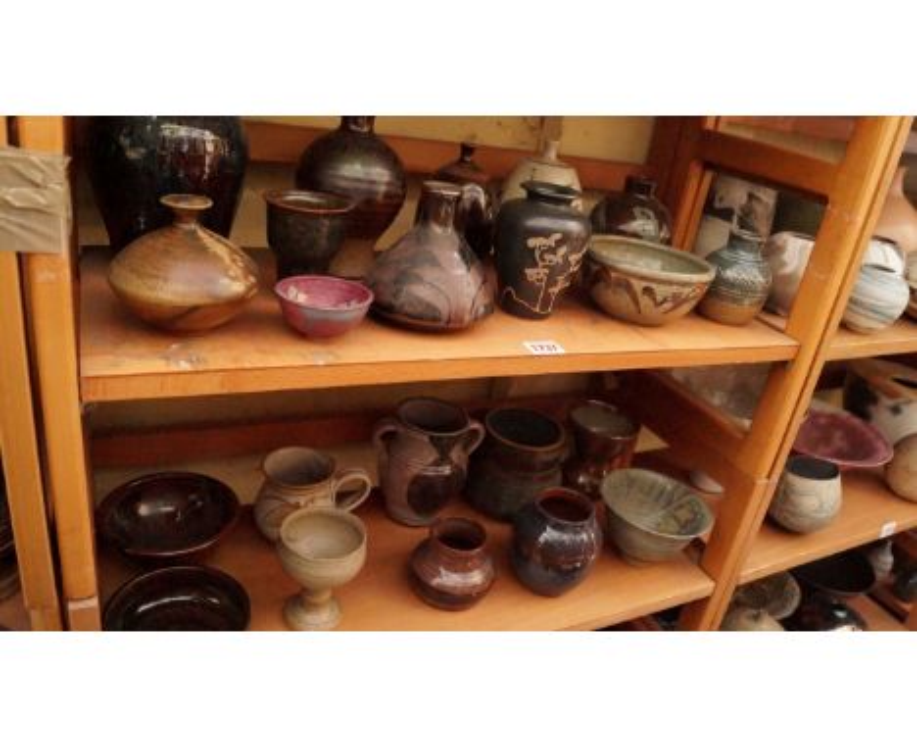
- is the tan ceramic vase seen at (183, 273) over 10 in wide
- No
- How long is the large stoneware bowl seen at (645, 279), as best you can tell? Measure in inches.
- Approximately 5.6 in.
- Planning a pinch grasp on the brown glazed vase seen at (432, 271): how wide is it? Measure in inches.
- Around 4.7 in across.
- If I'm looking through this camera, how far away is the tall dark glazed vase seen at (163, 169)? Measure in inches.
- Maybe 43.2 in.
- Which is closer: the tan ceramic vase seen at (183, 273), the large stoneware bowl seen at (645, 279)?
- The tan ceramic vase is nearer the lens.
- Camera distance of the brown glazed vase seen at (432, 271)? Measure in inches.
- About 45.3 in.
